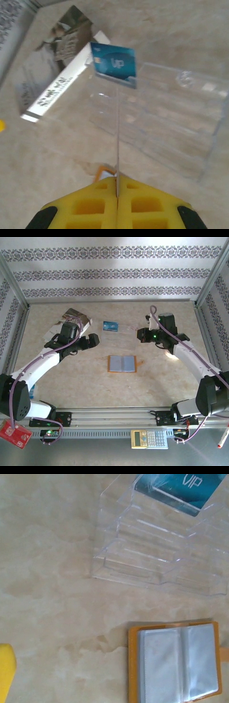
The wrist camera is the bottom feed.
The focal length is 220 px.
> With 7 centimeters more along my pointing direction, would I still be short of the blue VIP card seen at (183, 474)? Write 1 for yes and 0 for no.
1
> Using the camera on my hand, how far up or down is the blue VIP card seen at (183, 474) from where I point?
Offset is 6.7 centimeters up.
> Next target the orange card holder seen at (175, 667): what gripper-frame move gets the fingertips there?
Approximately 6.4 centimeters right, 15.4 centimeters down and 13.1 centimeters forward.
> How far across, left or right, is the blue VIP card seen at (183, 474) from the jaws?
Probably 5.5 centimeters right.
